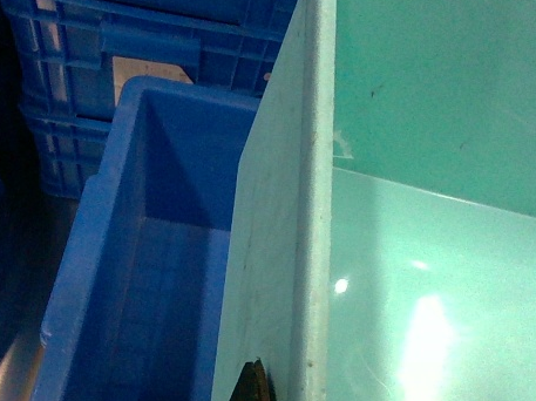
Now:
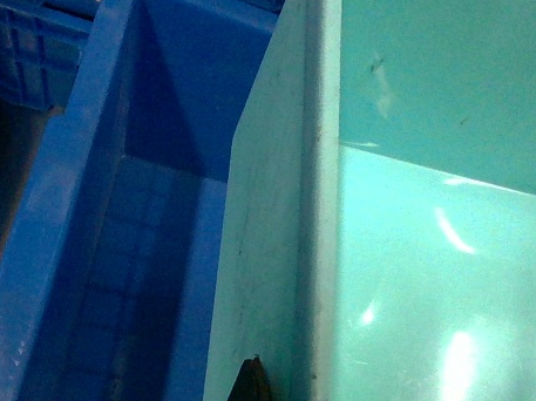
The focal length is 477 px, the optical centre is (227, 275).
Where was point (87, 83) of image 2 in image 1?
[113, 154]
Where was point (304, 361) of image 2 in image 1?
on the gripper
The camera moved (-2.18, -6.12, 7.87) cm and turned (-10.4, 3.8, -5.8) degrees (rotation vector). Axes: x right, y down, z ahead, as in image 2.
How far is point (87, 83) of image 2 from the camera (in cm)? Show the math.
Match in image 1: (113, 154)
Lens distortion: small
Corrected for the turn = (113, 154) rotated by (10.4, -3.8, 5.8) degrees = (88, 39)
Shift in y = 39 − 83 = -44 px
Pixels from centre = 39 − 275 = -236 px
Depth = (focal length × move down − pixels from centre × move ahead) / shift = (477 × (-6.12) − (-236) × 7.87) / (-44) = (-2919.24 − (-1857.32)) / (-44) = -1061.92 / (-44) = 24.1 cm
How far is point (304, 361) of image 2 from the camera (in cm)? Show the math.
Match in image 1: it moves with the camera, so can't triangulate
Depth by eye ≈ 7.0 cm
